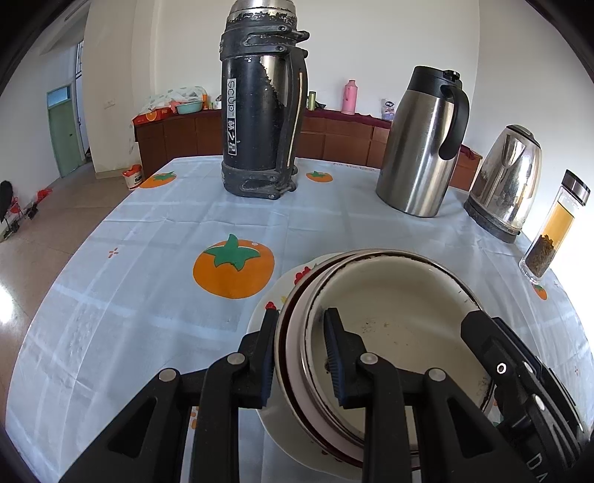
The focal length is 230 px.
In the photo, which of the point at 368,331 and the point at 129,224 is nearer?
the point at 368,331

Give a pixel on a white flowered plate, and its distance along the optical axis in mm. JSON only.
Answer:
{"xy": [277, 297], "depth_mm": 160}

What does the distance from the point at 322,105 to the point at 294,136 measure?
1.985 m

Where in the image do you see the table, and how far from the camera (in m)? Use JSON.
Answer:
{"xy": [149, 260], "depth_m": 0.230}

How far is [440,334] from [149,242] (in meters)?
0.323

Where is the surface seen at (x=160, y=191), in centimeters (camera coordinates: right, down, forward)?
(-26.0, -12.0, 35.9)

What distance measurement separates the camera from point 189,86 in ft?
5.753

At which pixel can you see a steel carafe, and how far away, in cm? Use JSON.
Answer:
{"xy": [423, 145], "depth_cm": 28.6}

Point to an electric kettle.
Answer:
(507, 178)

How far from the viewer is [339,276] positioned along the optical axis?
0.113 metres

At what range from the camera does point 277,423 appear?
0.316 ft

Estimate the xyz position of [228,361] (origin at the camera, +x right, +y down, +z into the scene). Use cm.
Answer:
(-2.6, 3.9, 7.6)

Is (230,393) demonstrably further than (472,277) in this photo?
No

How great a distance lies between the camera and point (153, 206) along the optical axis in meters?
0.320

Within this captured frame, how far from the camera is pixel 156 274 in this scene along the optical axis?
0.216 metres

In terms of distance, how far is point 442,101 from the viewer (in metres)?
0.229

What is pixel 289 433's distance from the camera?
0.093 meters

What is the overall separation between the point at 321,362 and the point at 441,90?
0.375 meters

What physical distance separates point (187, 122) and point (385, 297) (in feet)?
7.494

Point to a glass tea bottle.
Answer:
(553, 230)

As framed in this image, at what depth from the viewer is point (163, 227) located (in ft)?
0.914

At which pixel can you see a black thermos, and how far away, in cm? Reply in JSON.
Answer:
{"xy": [262, 112], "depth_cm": 26.5}

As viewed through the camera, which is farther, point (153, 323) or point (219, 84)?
point (219, 84)
